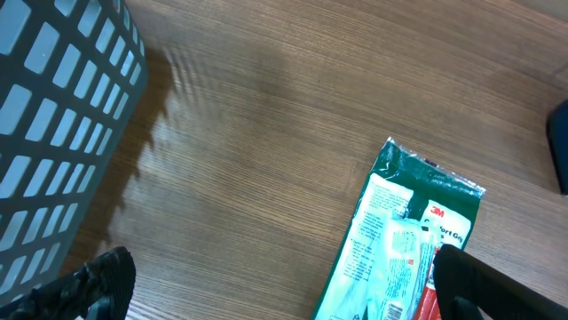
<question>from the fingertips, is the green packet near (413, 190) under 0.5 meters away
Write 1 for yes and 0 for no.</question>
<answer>1</answer>
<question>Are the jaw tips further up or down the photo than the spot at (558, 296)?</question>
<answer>up</answer>
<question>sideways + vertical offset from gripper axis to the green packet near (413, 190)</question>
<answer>right by 0.145 meters and down by 0.101 meters</answer>
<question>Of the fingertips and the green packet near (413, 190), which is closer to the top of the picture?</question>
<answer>the green packet near (413, 190)</answer>
